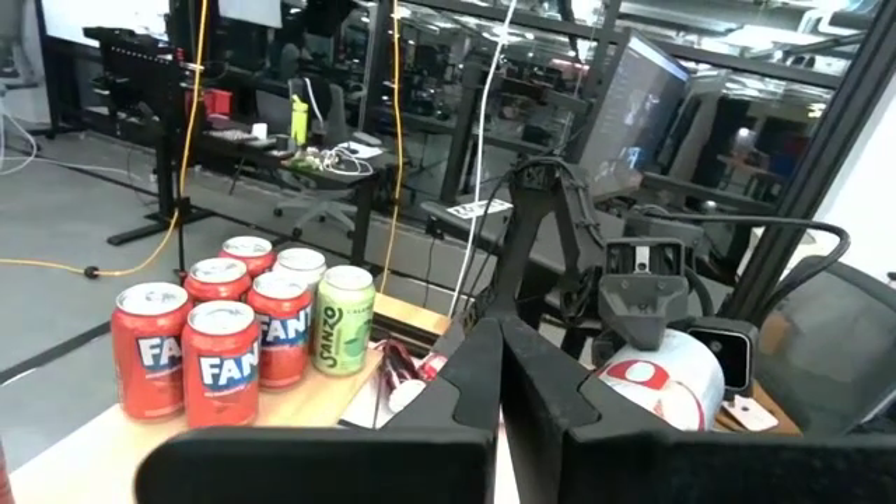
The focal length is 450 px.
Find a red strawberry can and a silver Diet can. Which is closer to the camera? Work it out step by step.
Red strawberry can: at (277, 300), depth ≈ 45.7 cm
Silver Diet can: at (669, 378), depth ≈ 24.7 cm
Compare the depths: 24.7 < 45.7
Closer to the camera: silver Diet can
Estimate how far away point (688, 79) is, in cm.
127.2
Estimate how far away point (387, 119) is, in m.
3.499
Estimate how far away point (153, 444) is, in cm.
41.2
